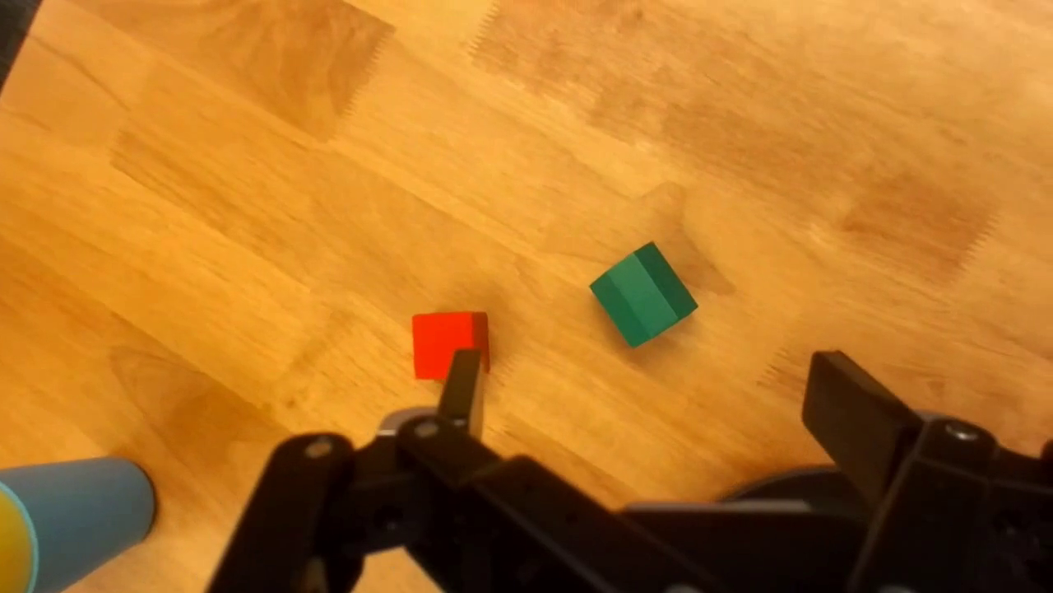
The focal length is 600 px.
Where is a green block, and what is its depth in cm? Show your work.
Position in the image: (644, 295)
Opposite edges: (619, 262), (666, 330)
Size in pixels = sqrt((666 - 619)^2 + (330 - 262)^2) = 83 px
Real size ≈ 3.8 cm
Distance = focal length * real size / size in pixels = 600 * 3.8 / 83 = 27.5 cm
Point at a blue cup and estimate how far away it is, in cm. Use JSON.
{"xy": [91, 515], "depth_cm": 32.0}
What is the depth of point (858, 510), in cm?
28.2
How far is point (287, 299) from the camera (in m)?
0.354
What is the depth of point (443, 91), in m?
0.337
